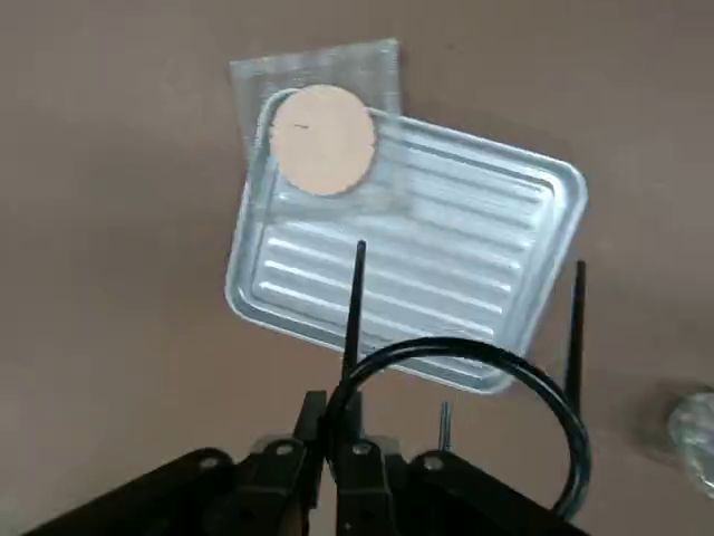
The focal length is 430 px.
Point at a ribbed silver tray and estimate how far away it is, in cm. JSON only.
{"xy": [464, 259], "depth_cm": 35.4}
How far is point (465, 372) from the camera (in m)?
0.372
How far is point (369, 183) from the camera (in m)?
0.351
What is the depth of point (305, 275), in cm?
37.4
